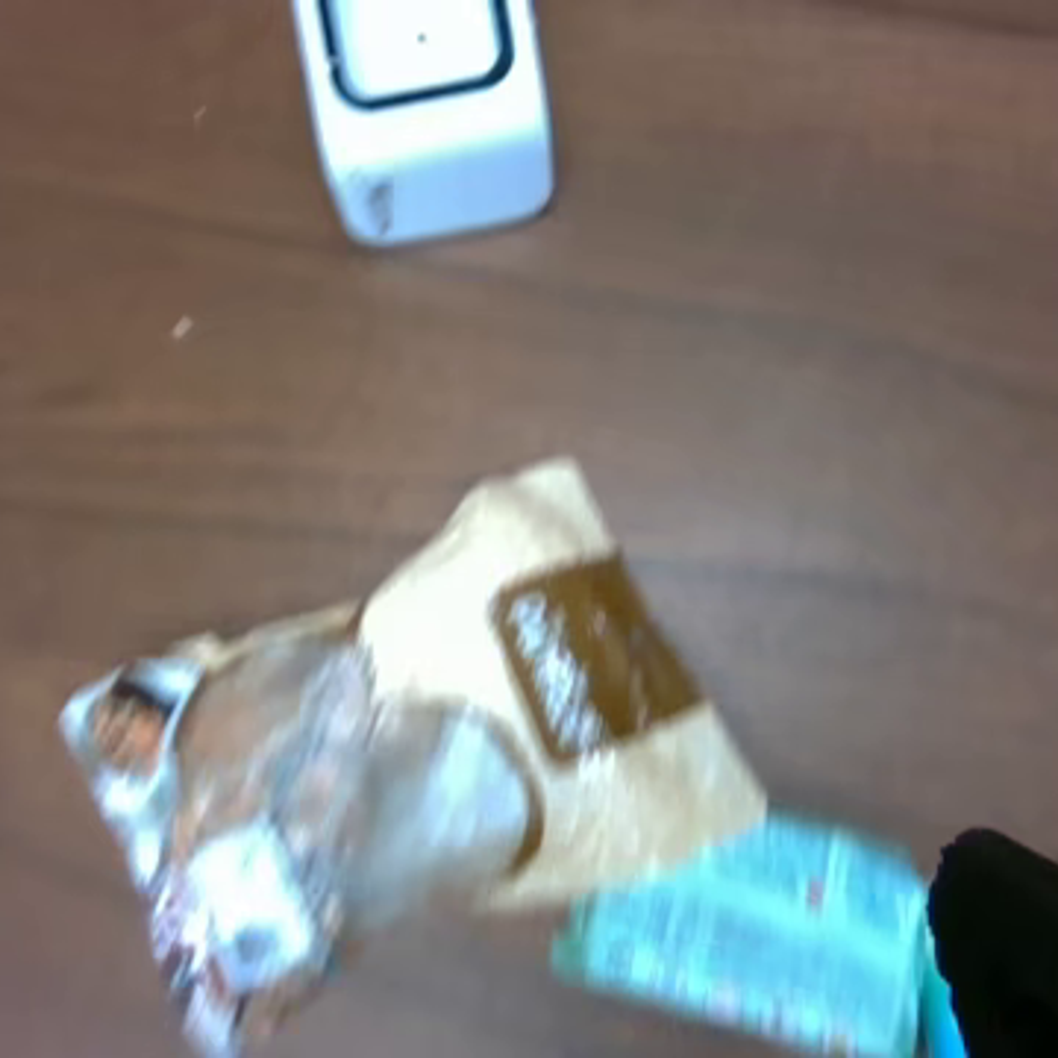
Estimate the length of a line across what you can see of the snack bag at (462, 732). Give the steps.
Actual span ≈ 21.7 cm
Edge pixels: (142, 893), (658, 635)
Span in the image = √((658 - 142)² + (893 - 635)²) = 577 px
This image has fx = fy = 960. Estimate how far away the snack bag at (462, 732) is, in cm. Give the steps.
Distance from the camera = focal length · actual span / span in the image = 960 · 21.7 / 577 = 36.1 cm
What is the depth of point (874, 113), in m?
0.413
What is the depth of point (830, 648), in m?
0.367
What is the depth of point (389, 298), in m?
0.419
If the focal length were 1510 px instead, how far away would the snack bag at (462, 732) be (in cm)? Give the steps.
Distance from the camera = focal length · actual span / span in the image = 1510 · 21.7 / 577 = 56.8 cm
